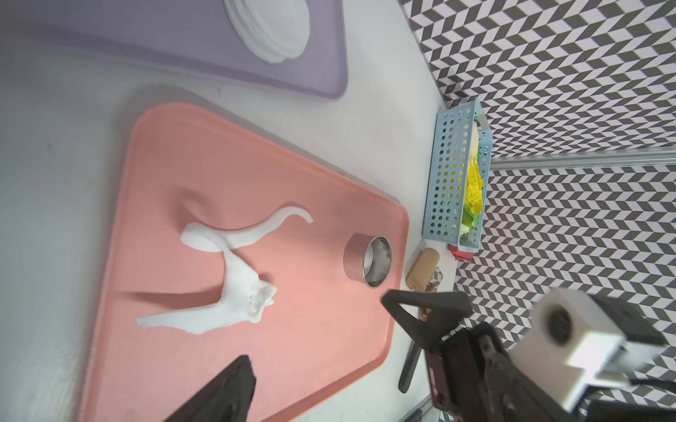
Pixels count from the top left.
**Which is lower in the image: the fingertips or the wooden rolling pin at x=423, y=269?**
the fingertips

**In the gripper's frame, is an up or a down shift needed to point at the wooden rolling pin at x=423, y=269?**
down

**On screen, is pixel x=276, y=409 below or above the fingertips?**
below

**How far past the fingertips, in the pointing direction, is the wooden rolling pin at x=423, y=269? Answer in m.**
0.347

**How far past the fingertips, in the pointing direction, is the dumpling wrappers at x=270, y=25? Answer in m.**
0.191

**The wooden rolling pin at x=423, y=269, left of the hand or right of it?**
right

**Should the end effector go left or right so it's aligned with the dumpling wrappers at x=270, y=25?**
left

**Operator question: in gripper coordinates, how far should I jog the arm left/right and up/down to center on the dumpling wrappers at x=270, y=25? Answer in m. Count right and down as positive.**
[-0.070, -0.137]

